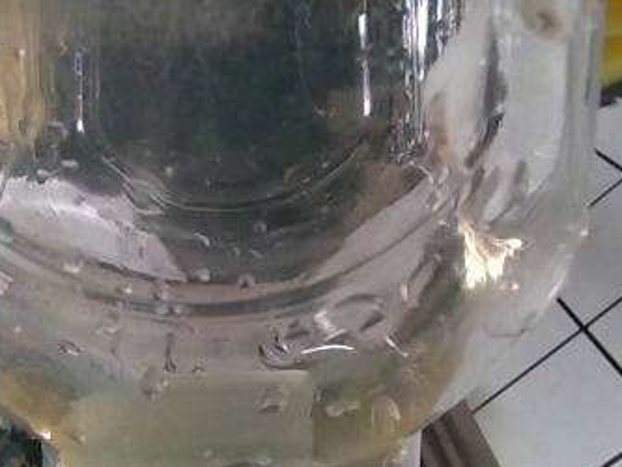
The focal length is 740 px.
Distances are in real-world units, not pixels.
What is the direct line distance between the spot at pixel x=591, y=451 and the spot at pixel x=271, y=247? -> 45.2 cm.
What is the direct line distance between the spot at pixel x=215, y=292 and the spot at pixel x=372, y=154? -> 1.8 cm.
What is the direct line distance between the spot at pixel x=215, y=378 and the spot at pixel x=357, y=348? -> 1.3 cm.
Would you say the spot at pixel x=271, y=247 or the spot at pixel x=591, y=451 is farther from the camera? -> The spot at pixel x=591, y=451.
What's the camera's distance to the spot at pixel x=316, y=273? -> 6.6 cm.
